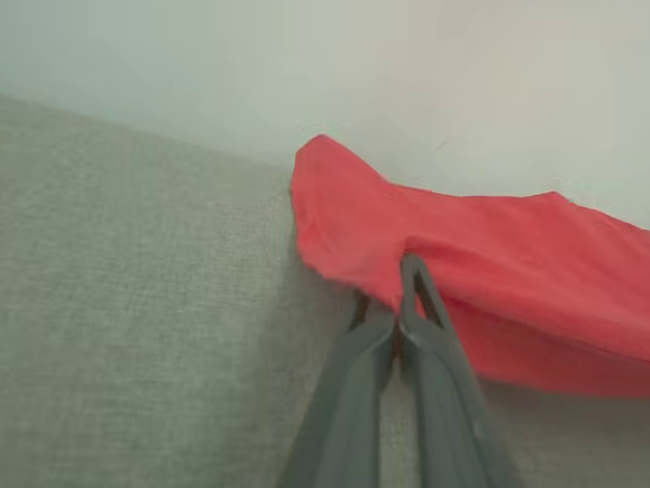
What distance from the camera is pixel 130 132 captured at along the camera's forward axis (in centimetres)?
26.8

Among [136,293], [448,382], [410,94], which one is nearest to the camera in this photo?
[448,382]

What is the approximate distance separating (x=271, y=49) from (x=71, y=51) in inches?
6.88

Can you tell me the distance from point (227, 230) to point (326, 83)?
0.266 meters

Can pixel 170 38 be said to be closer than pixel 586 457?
No

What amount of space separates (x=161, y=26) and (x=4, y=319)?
1.083 ft

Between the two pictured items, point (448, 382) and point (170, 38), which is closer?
point (448, 382)

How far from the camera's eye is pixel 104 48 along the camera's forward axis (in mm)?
392

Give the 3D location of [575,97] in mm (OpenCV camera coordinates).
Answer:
(290, -172, 448)

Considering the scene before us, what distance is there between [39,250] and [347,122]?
340mm

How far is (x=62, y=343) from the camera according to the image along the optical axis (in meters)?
0.138

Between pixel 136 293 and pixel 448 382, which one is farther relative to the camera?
pixel 136 293

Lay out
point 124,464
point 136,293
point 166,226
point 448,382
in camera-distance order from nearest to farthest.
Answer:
1. point 448,382
2. point 124,464
3. point 136,293
4. point 166,226

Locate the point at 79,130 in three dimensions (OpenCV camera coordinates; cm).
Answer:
(-13.8, -6.4, 25.0)

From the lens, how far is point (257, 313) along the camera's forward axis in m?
0.175

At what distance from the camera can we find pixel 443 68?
16.65 inches

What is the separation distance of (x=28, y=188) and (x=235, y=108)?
0.268 m

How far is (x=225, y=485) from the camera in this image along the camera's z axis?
4.68 inches

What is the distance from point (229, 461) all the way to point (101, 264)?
0.092 m

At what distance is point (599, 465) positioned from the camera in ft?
0.543

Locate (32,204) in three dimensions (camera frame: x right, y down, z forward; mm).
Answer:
(-121, -16, 185)

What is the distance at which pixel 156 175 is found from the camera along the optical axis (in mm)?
235

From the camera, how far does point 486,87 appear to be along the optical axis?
43.7cm
